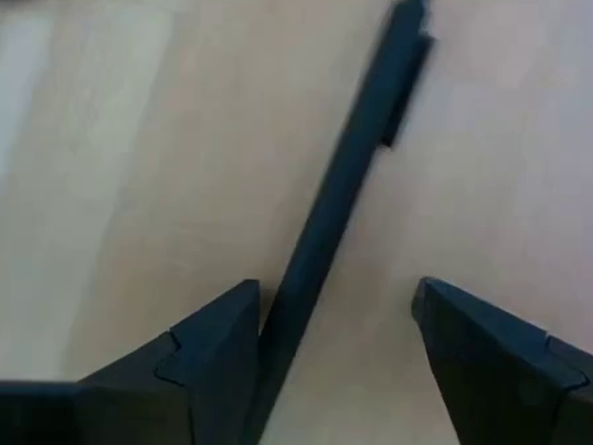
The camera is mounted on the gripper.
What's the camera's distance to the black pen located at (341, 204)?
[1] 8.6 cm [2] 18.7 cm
1
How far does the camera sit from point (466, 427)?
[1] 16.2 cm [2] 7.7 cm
2
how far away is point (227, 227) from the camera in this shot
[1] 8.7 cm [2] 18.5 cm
1
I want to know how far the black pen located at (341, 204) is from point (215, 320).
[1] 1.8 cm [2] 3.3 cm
2
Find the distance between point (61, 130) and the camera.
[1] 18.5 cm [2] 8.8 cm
2
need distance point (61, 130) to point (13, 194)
1.7 cm
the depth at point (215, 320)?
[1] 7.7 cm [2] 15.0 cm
1
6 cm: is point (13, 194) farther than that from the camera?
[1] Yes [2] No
1
